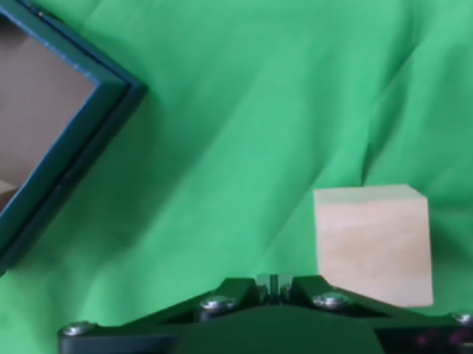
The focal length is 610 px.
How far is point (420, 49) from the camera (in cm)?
38.4
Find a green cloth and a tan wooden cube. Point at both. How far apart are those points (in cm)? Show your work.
Green cloth: pixel (433, 34), depth: about 38.4 cm
Tan wooden cube: pixel (372, 218), depth: about 32.9 cm
Difference in the image plane: about 11.6 cm
Depth difference = 38.4 - 32.9 = 5.5 cm
Total distance = sqrt(difference in the image plane^2 + depth difference^2) = sqrt(11.6^2 + 5.5^2) = 12.8 cm
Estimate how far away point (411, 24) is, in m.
0.38
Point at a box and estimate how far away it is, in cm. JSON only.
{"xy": [27, 100], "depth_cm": 38.6}
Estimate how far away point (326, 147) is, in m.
0.39
